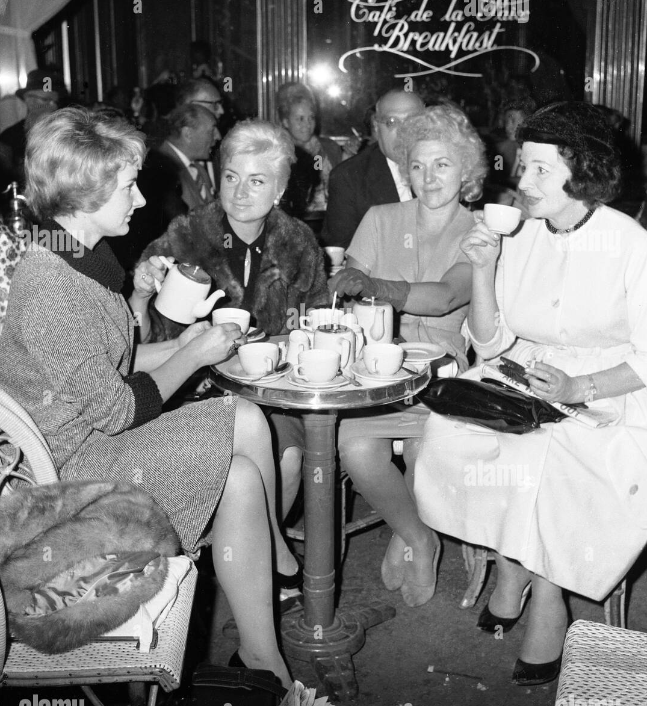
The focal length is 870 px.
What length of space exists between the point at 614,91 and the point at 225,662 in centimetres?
603

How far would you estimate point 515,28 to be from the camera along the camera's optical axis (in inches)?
288

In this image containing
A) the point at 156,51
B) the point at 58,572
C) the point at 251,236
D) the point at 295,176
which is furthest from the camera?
the point at 156,51

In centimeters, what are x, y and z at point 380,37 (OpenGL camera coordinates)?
(49, 272, -746)

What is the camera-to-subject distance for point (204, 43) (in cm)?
887

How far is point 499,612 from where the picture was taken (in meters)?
2.83

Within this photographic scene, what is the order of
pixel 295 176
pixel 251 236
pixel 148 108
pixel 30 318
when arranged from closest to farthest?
1. pixel 30 318
2. pixel 251 236
3. pixel 295 176
4. pixel 148 108

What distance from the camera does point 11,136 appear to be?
575cm

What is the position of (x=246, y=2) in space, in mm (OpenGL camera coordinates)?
(-723, 3295, -8125)

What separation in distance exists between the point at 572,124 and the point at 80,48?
764cm

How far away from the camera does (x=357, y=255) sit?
3.38m

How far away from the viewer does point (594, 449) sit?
247 cm

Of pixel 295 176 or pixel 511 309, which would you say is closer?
pixel 511 309

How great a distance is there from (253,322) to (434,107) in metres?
1.05

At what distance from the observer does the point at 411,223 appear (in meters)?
3.32

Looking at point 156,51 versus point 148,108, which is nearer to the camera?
point 148,108

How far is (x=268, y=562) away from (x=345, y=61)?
5.83m

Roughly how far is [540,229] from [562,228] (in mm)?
86

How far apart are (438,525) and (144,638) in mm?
1154

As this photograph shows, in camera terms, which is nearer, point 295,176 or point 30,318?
point 30,318

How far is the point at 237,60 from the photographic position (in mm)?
8752

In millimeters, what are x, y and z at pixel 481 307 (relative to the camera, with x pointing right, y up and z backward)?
(506, 146, -2775)

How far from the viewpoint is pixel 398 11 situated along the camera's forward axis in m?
7.44
